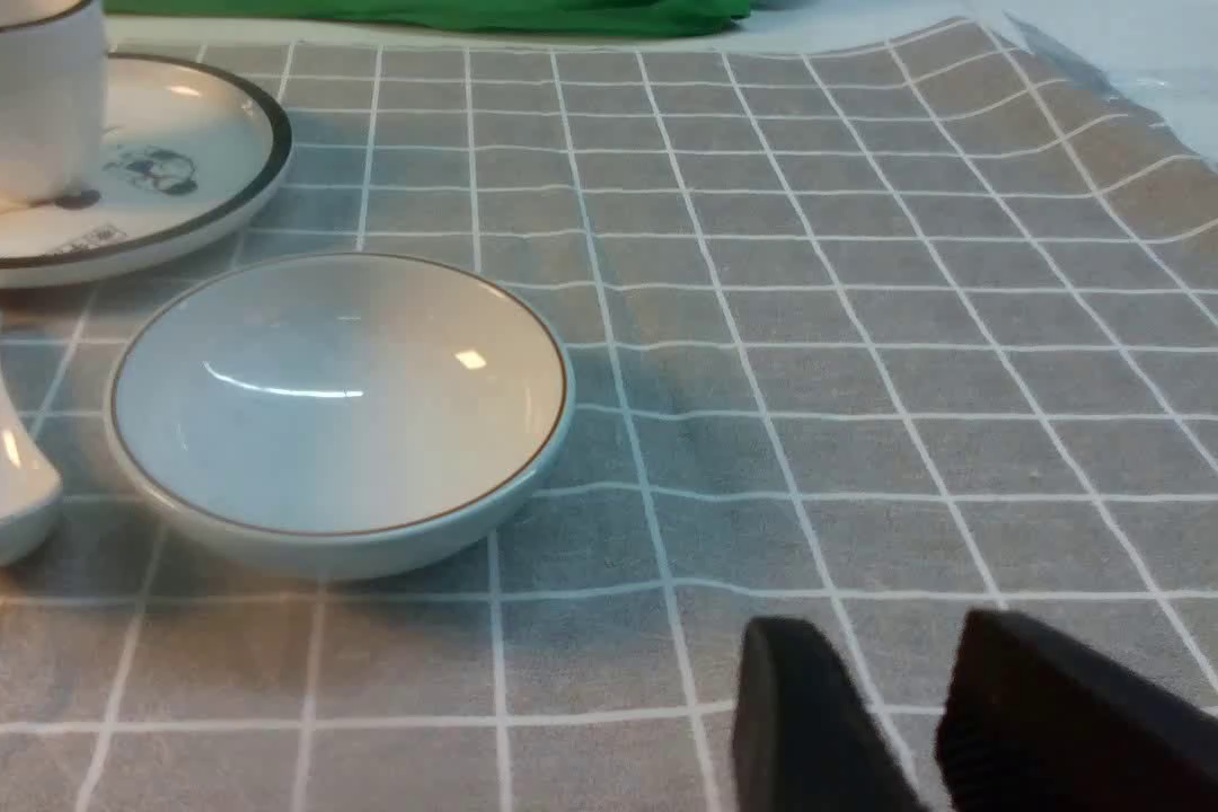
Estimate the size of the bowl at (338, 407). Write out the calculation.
Physical span ≈ 12.6 cm
Edges: (105, 416), (573, 416)
Span in pixels = 573 - 105 = 468 px
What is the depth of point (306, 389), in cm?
32.4
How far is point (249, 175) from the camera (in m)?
0.416
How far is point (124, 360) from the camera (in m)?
0.294
